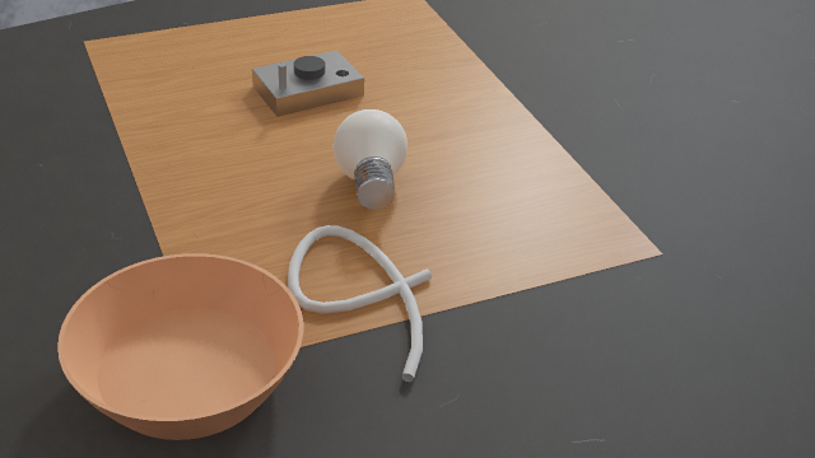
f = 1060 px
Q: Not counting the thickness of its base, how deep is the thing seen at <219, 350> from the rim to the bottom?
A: approximately 2.8 centimetres
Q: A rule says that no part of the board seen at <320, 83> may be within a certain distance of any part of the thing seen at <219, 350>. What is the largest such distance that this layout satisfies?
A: approximately 21.1 centimetres
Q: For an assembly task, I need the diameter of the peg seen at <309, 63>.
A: approximately 2.5 centimetres
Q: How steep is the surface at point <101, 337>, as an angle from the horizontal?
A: approximately 60 deg
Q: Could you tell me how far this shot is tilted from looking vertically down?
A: approximately 52 deg
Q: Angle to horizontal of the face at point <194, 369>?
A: approximately 0 deg
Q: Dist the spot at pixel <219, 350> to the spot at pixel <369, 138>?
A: approximately 18.8 centimetres
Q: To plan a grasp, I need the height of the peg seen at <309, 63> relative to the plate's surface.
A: approximately 0.7 centimetres
